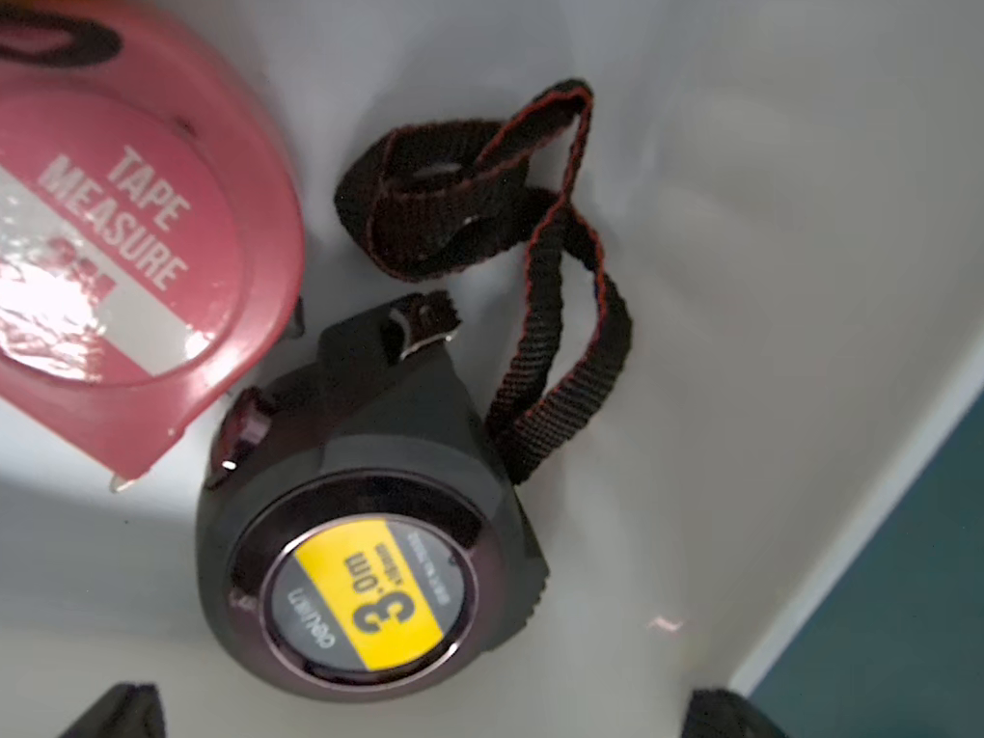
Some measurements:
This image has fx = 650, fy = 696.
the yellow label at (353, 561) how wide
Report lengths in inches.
0.6 inches
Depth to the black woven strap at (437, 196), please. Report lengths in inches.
4.2 inches
